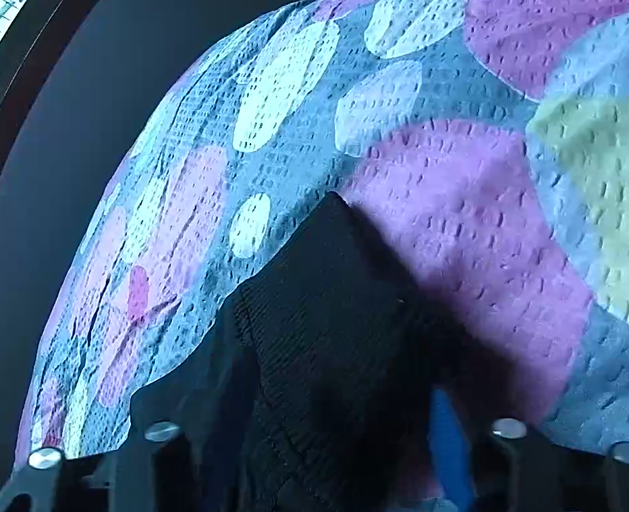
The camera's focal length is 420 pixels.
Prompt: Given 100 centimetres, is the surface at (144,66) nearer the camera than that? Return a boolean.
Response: true

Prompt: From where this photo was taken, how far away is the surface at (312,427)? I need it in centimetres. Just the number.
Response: 12

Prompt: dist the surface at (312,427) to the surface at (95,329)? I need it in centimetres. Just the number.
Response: 35

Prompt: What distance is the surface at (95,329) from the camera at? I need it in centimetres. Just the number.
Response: 39

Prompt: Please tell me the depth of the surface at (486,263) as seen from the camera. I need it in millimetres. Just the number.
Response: 113

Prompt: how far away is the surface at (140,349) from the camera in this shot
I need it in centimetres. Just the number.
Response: 28

